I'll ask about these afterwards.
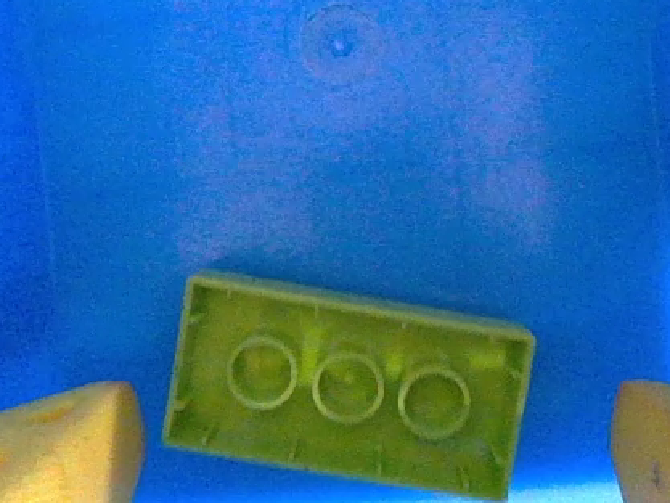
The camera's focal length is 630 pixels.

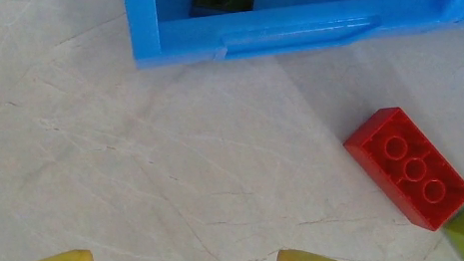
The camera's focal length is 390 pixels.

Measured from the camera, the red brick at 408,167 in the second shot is eight inches away.
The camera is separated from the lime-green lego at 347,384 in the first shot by four inches.
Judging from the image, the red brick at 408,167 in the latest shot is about three inches long.
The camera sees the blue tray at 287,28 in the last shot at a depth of seven inches.
